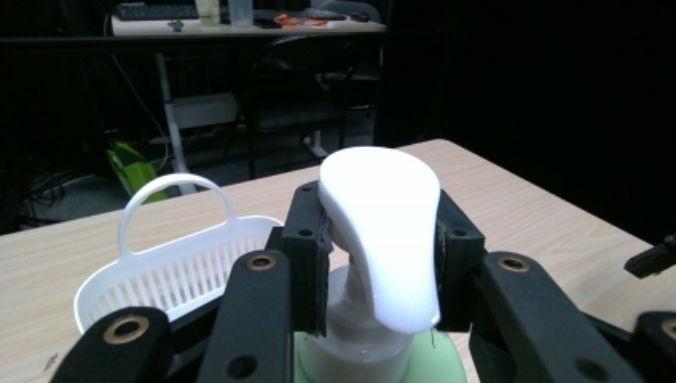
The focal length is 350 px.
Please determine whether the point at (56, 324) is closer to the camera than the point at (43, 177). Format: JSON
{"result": true}
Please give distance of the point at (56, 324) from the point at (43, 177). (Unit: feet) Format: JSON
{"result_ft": 5.7}
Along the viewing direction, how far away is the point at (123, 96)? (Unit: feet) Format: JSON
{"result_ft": 5.7}
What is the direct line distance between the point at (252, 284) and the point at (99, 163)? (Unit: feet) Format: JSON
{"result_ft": 5.7}
